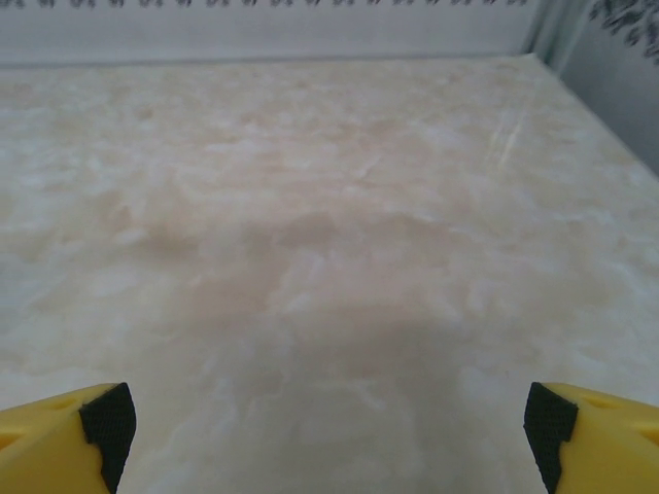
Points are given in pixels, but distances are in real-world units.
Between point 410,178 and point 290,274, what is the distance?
113 mm

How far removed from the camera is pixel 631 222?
0.257m

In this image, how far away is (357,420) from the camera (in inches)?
6.76

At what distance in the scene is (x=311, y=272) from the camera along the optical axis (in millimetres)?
222

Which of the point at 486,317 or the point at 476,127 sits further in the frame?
the point at 476,127

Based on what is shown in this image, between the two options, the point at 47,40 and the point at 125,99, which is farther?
the point at 47,40

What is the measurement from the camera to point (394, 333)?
19.9 centimetres

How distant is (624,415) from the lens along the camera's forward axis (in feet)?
0.238

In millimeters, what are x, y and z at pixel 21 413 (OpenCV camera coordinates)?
(-59, 31, 76)

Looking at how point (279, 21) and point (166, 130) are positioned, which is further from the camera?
point (279, 21)

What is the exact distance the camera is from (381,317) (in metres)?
0.205

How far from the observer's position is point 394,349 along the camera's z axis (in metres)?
0.194

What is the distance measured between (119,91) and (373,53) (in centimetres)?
24.3

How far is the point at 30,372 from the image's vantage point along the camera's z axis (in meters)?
0.179

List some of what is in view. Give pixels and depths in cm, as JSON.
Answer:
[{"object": "back wall", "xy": [267, 30], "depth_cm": 39.3}]

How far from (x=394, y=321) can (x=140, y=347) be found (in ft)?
0.403

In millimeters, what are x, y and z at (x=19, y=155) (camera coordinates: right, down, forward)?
(-215, -66, 277)

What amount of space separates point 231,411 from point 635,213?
27.6 centimetres
